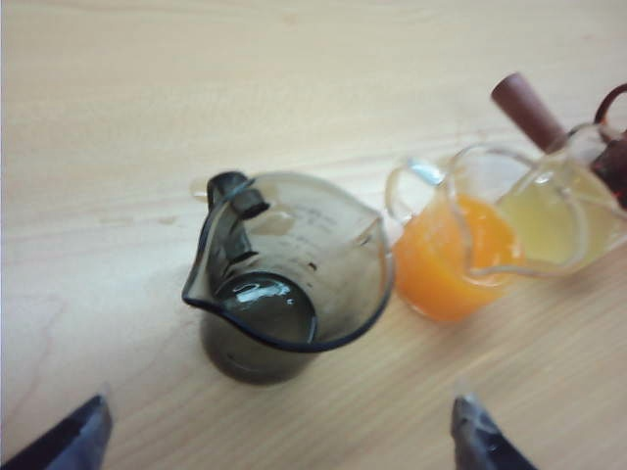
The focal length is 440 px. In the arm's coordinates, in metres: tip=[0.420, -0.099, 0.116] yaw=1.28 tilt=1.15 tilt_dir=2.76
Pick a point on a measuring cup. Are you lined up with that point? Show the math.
Measuring cup: at (292, 273)
Spot straight below the gripper: below the picture
Offset right in the picture: about 0.010 m
Offset up in the picture: about 0.072 m
Picture right, in the arm's axes = (cos(yaw), sin(yaw)) = (cos(1.28), sin(1.28)) = (0.287, 0.958)
Picture up, in the arm's axes = (-sin(yaw), cos(yaw)) = (-0.958, 0.287)
Move = offset right * picture right + offset up * picture up = 0.010 * (0.287, 0.958) + 0.072 * (-0.958, 0.287) = (-0.066, 0.030) m
Goal = tip + move = (0.420, -0.099) + (-0.066, 0.030) = (0.354, -0.069) m
Distance to move = sqrt((-0.066)^2 + 0.030^2) = 0.072 m
Lined up (within 0.02 m)? 0.072 >= 0.02, so no
